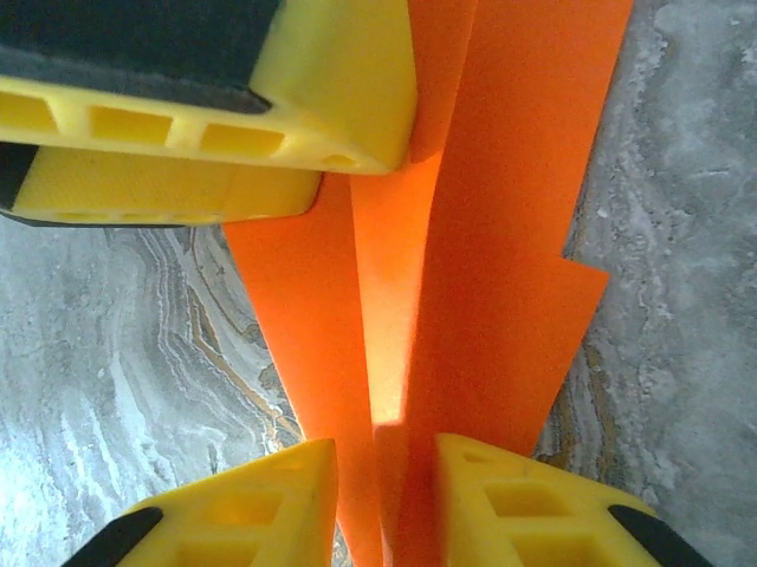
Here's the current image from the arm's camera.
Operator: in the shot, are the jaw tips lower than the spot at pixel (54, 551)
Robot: No.
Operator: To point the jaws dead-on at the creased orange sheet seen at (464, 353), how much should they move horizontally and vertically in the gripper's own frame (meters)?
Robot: To line the gripper up with the creased orange sheet seen at (464, 353) in its own frame, it should move 0.016 meters to the right and 0.021 meters up.
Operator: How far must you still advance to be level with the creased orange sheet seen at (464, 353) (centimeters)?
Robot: The creased orange sheet seen at (464, 353) is 0.7 centimeters ahead.
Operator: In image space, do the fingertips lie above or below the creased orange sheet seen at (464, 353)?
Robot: In the picture, the fingertips are below the creased orange sheet seen at (464, 353).
